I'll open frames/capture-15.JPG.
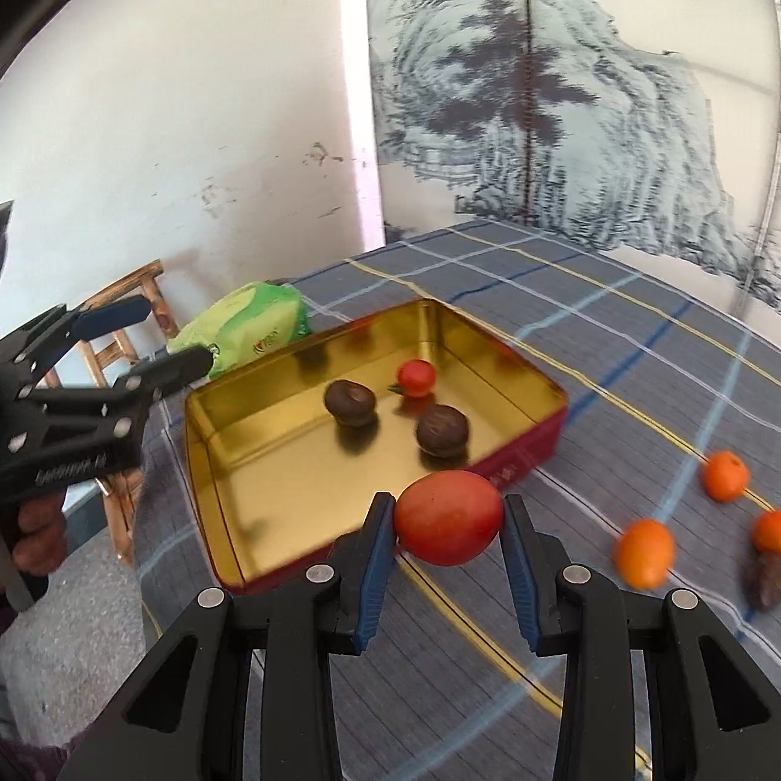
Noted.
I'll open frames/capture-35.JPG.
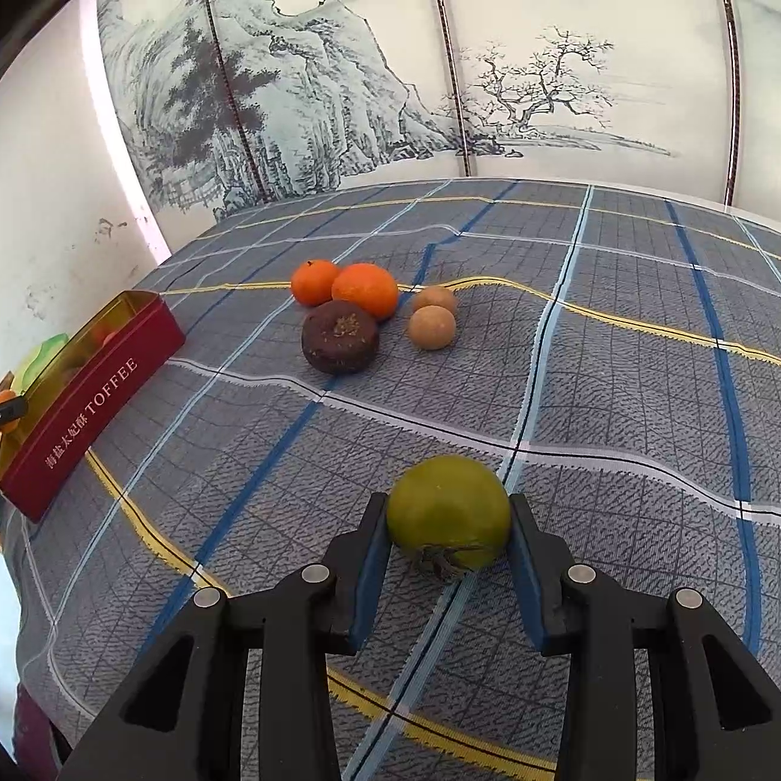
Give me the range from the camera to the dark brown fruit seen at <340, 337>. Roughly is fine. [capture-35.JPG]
The camera is 7in from the dark brown fruit seen at <340, 337>.
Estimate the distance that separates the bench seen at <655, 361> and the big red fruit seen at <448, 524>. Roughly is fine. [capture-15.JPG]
My estimate is 14in.
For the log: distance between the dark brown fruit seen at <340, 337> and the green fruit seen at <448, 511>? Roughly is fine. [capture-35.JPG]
Around 5in, point to point.
